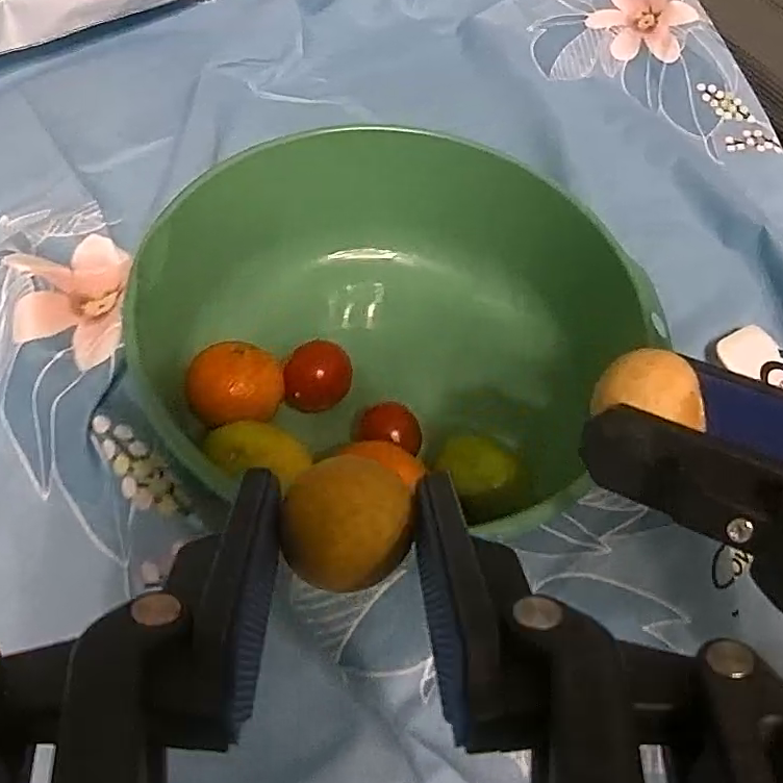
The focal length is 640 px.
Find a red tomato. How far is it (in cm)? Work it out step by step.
Location: (321, 370)
Endpoints: (317, 339), (317, 411)
Size in the image = 411 - 339 = 72 px
Physical size ≈ 3.1 cm
Distance = focal length · physical size / size in the image = 640 · 3.1 / 72 = 27.6 cm
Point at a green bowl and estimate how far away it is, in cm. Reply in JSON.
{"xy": [477, 300], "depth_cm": 32.7}
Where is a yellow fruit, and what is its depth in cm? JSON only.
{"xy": [344, 506], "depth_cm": 10.5}
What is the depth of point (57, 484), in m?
0.24
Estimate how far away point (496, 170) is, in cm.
29.5
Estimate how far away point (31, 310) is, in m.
0.27
